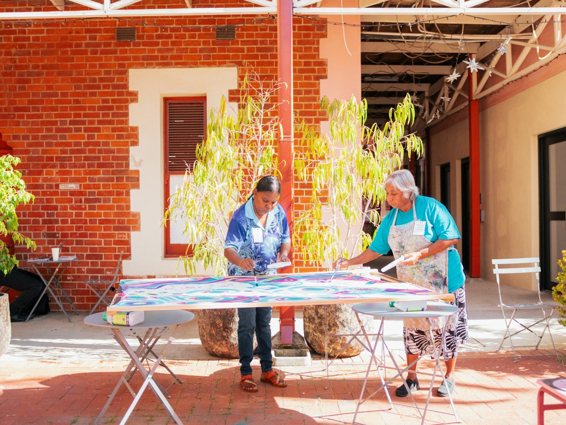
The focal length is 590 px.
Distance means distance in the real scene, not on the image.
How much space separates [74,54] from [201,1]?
161cm

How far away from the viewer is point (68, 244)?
7010mm

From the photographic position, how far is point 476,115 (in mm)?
10318

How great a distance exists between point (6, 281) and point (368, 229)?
11796 mm

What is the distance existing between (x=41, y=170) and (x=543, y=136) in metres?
6.67

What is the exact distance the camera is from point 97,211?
6.98 m

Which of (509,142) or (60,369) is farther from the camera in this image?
(509,142)

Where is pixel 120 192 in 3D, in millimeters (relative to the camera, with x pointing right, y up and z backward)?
(-1896, 232, -6955)

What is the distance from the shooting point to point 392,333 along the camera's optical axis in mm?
6064

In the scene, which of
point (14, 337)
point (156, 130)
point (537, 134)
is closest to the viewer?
point (14, 337)

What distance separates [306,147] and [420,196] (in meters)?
2.86

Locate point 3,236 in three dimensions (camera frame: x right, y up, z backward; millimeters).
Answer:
(-3453, -294, -7350)

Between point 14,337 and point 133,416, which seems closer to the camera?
point 133,416

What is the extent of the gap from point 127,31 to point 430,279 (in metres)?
4.78

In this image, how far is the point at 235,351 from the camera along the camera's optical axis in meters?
5.04

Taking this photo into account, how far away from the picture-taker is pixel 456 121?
474 inches

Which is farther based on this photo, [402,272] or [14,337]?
[14,337]

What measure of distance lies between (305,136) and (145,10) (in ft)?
5.84

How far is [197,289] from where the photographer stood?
367 centimetres

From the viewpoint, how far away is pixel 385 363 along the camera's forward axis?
505cm

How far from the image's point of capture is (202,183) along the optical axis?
16.3 feet

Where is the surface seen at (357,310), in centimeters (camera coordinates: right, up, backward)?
(46, -61, -369)

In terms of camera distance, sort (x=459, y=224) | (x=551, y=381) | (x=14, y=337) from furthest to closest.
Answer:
(x=459, y=224) → (x=14, y=337) → (x=551, y=381)
